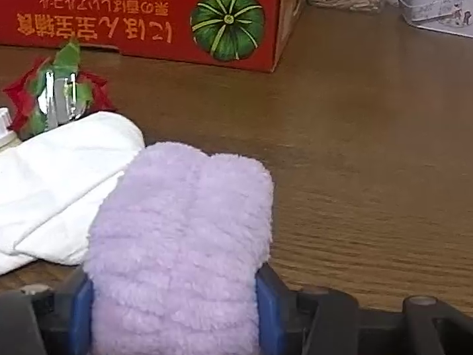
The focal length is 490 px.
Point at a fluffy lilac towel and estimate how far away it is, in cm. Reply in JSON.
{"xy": [179, 238], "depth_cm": 12.2}
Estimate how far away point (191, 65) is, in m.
0.395
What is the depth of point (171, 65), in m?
0.396
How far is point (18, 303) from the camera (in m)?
0.089
